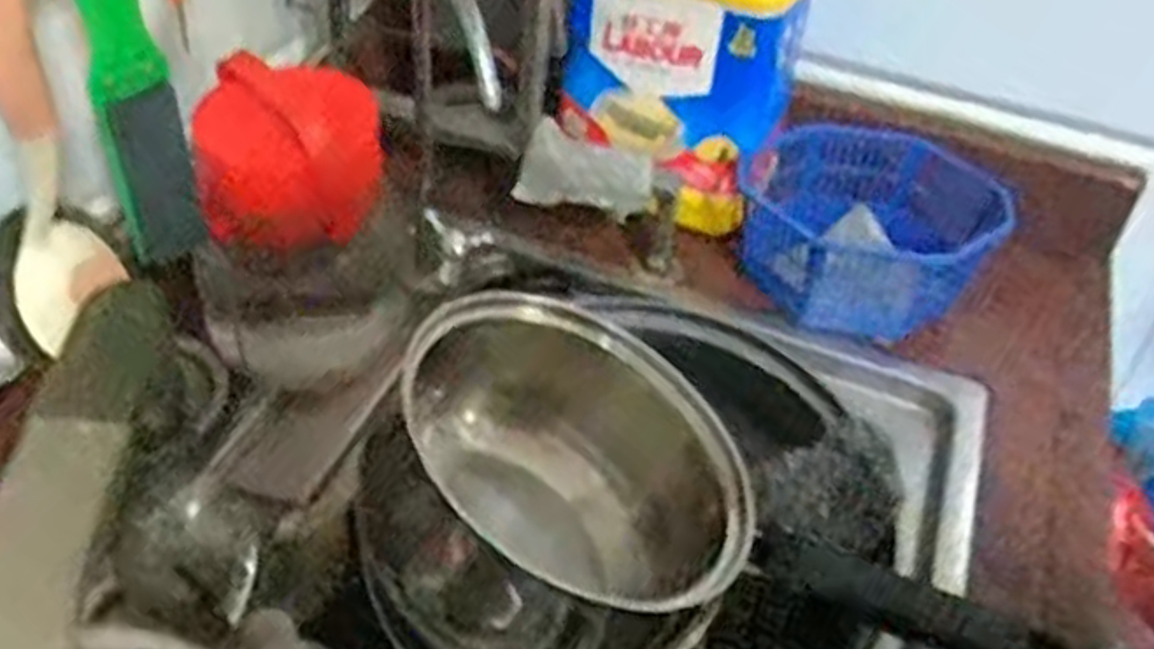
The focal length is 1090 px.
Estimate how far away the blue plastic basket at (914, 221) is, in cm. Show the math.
Opposite edges: (740, 232), (1011, 232)
Real size ≈ 17.5 cm
Size in the image = 1011 - 740 = 271 px
Depth = focal length * real size / size in the image = 1090 * 17.5 / 271 = 70.4 cm
